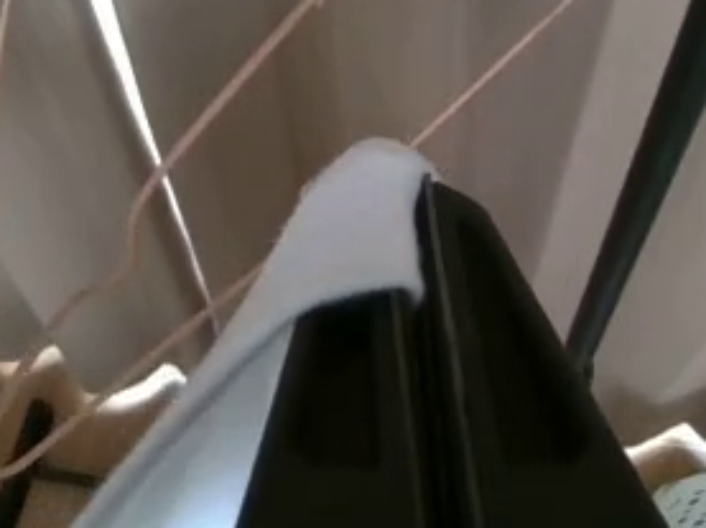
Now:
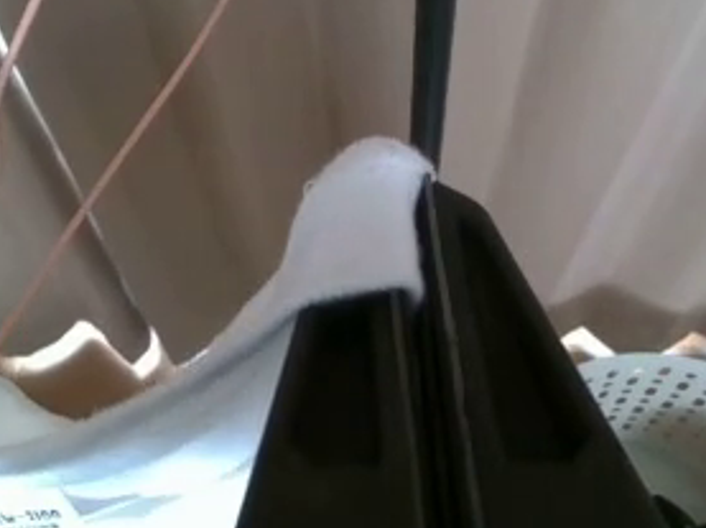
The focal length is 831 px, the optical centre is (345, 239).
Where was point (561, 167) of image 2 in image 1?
[694, 272]
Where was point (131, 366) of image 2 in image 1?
hidden
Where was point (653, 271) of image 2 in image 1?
out of view
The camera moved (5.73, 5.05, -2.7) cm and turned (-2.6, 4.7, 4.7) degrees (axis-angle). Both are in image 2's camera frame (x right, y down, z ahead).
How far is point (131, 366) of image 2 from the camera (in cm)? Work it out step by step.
Same point in image 1: hidden, so can't triangulate
Depth by eye: about 147.3 cm
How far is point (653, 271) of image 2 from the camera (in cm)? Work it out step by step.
Same point in image 1: out of view, so can't triangulate
Depth by eye: about 116.7 cm
